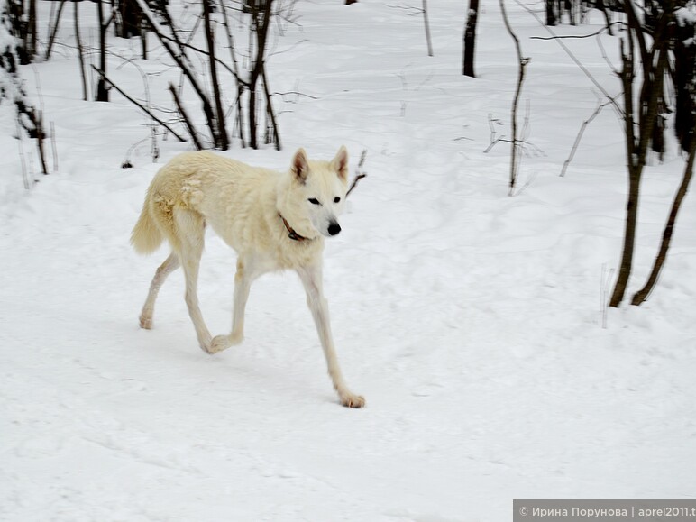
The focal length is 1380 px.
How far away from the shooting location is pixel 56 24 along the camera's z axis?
958 inches

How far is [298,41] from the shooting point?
29.0 m

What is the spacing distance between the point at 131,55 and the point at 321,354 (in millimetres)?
16994

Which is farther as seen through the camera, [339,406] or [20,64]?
[20,64]

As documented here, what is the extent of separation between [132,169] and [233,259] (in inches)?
118

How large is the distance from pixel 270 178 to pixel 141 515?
4.17 m

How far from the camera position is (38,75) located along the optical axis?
2292 centimetres

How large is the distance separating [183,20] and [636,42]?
516 inches

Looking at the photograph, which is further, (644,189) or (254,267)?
(644,189)

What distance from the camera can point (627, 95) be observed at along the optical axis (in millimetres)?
10025

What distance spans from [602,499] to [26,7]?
2821 cm

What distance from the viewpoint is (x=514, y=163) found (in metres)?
14.2

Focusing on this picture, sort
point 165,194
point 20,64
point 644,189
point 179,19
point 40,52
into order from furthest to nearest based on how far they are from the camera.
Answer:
point 179,19 > point 40,52 > point 20,64 > point 644,189 > point 165,194

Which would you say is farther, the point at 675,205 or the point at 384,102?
the point at 384,102

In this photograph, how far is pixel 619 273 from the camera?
1035 cm

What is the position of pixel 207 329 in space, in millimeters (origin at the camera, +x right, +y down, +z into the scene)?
(-1044, 510, 10254)

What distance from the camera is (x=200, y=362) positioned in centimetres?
959

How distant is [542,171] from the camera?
15.4 m

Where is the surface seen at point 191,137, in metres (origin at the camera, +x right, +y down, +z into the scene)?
(-1.99, -1.57, 17.49)

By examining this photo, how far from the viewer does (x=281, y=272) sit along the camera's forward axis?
30.5ft

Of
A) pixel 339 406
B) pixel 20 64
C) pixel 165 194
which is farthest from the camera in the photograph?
pixel 20 64

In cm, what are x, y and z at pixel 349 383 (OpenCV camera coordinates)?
(1, 82, 921)

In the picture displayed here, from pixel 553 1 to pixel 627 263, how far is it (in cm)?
2304
